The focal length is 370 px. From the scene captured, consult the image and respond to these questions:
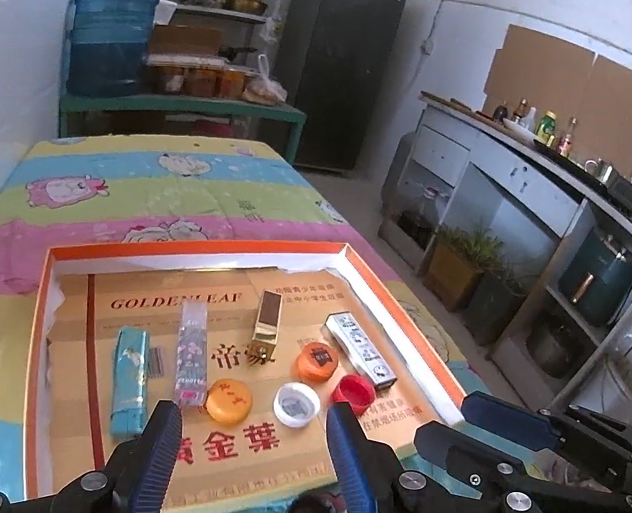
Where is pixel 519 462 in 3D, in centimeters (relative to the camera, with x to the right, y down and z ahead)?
(8.5, 7.6, 11.3)

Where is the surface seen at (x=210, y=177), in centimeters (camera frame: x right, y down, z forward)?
(-15.6, -12.3, 53.6)

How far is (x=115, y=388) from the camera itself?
18.6cm

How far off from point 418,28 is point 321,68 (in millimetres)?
788

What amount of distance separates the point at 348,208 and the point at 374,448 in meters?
1.987

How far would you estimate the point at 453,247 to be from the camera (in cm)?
142.1

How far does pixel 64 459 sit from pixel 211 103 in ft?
3.656

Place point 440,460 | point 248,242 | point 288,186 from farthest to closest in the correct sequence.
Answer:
point 288,186 > point 248,242 > point 440,460

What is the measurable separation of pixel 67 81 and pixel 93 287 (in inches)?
38.52

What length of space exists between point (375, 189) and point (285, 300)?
7.410 feet

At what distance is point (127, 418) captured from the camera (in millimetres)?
174

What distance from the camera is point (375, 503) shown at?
0.067 m

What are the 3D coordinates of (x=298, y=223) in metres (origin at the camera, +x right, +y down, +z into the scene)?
(-0.023, -0.044, 0.485)

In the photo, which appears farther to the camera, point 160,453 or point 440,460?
point 440,460

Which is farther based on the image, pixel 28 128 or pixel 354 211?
pixel 354 211

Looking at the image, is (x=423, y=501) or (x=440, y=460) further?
(x=440, y=460)

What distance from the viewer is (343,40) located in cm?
195.8

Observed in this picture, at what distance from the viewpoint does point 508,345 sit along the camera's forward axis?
1.202 m

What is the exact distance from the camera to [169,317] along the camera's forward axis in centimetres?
26.5

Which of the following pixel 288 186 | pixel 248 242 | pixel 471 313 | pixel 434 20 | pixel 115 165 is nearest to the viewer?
pixel 248 242

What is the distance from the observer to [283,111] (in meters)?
1.182

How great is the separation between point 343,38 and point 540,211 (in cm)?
154.1

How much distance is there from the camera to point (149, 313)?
264 mm
